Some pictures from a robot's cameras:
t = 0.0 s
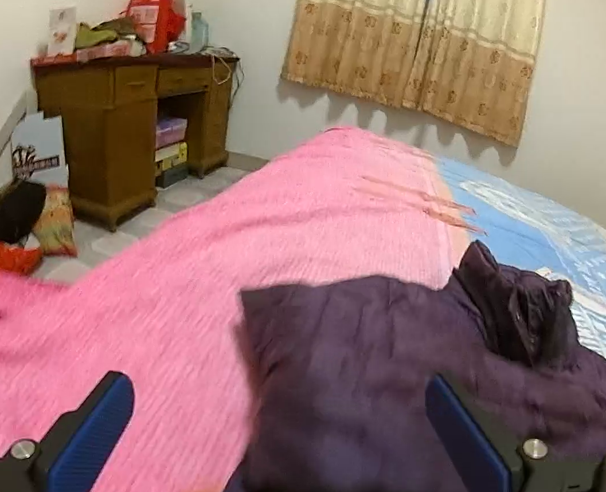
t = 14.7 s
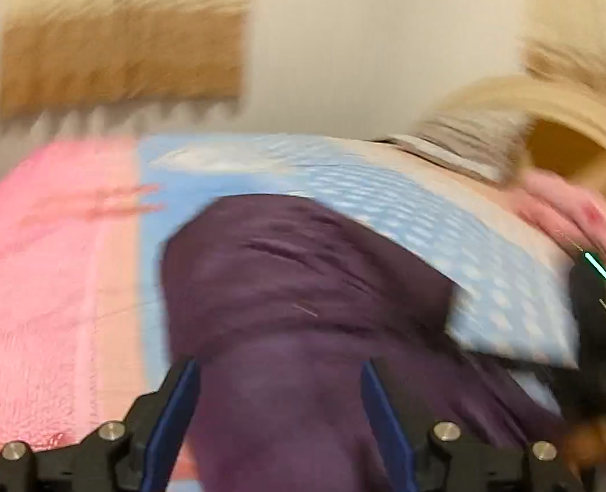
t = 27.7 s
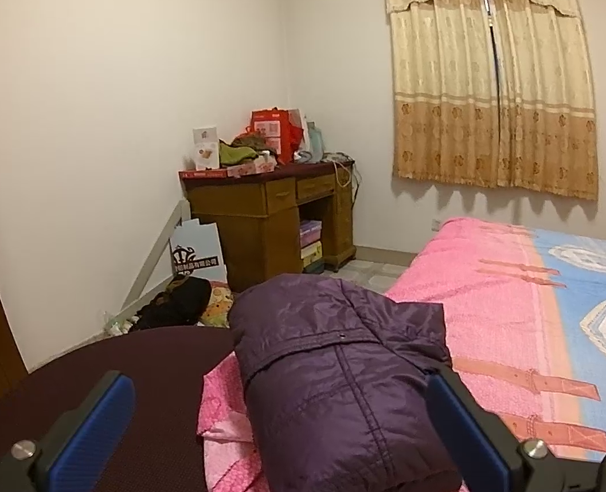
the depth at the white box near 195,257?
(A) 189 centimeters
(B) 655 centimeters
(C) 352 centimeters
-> A
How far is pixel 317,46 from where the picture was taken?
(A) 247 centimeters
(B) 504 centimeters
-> A
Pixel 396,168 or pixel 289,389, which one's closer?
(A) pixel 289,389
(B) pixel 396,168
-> A
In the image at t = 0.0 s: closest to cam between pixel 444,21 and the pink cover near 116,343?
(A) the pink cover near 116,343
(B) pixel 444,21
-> A
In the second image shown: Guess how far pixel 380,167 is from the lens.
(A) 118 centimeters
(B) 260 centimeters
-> A
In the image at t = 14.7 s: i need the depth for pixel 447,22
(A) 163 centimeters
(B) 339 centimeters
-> A
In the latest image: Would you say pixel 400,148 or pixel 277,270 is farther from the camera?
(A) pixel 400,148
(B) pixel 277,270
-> A
